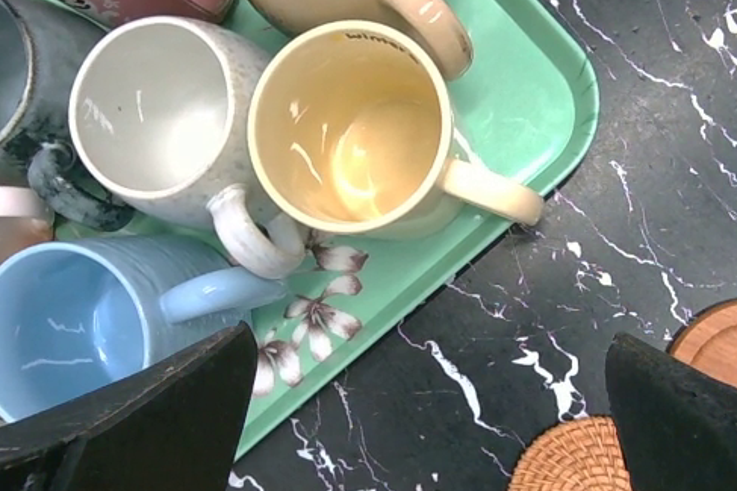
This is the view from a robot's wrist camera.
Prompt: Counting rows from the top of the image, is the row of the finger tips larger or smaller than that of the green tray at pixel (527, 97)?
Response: larger

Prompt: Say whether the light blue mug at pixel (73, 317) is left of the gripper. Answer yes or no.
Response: yes

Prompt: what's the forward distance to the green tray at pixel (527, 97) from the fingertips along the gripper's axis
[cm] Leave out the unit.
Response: 18.3

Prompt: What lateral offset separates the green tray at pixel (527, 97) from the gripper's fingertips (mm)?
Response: right 49

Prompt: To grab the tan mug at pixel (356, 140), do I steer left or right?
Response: left

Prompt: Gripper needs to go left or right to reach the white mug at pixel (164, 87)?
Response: left

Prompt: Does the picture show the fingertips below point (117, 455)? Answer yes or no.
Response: no

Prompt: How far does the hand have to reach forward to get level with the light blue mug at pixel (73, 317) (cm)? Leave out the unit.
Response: 10.0

